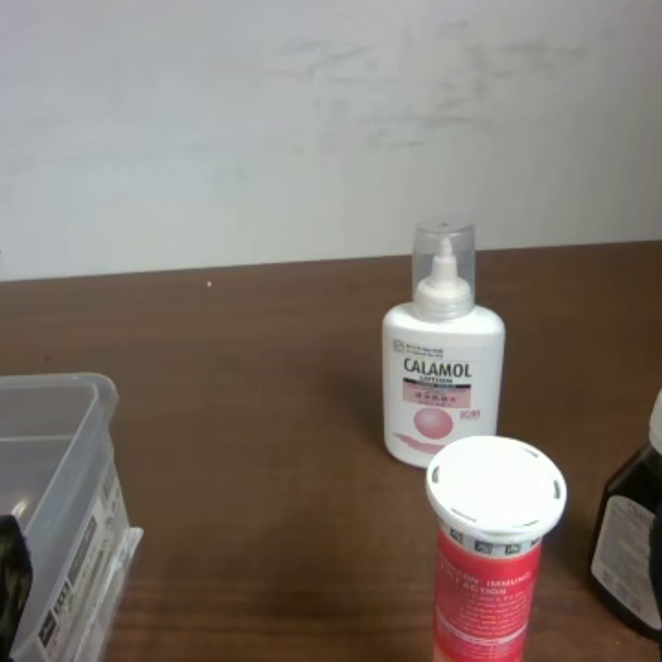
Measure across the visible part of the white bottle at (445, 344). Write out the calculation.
Physical span ≈ 6.1 cm
Opposite edges: (383, 344), (502, 344)
Span in pixels = 502 − 383 = 119 px
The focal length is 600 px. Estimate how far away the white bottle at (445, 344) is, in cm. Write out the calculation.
Depth = focal length × physical span / span in pixels = 600 × 6.1 / 119 = 30.8 cm
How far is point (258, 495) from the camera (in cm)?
33.9
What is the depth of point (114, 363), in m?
0.479
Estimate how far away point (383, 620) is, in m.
0.266
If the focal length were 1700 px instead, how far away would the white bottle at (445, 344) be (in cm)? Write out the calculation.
Depth = focal length × physical span / span in pixels = 1700 × 6.1 / 119 = 87.1 cm
